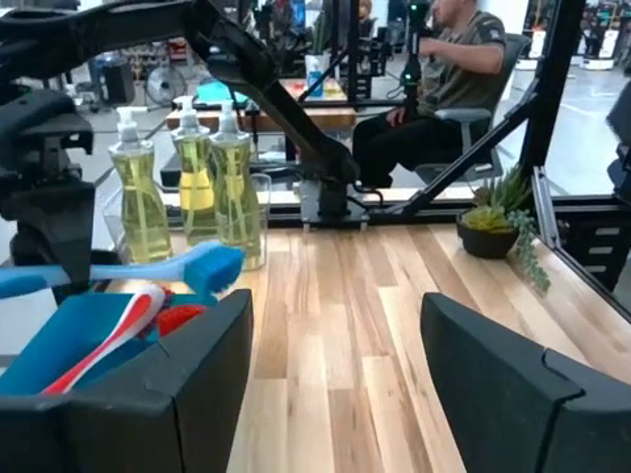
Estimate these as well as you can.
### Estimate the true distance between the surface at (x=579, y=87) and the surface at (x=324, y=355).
The distance is about 6.622 metres.

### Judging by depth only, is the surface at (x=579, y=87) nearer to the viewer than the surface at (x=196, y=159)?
no

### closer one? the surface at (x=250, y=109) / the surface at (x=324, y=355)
Should be the surface at (x=324, y=355).

